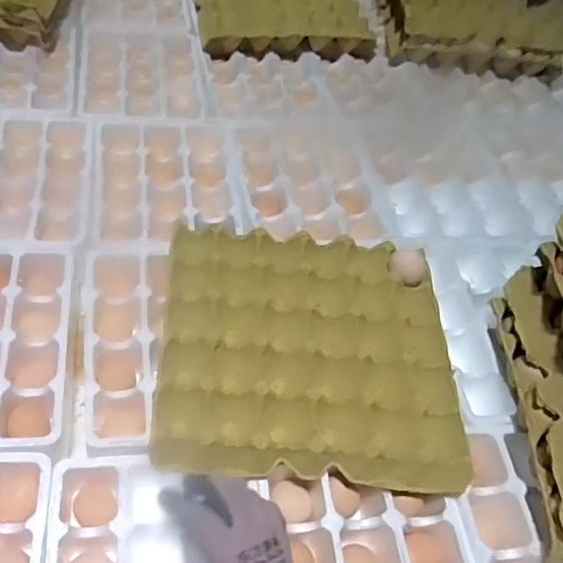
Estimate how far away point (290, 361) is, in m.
0.544
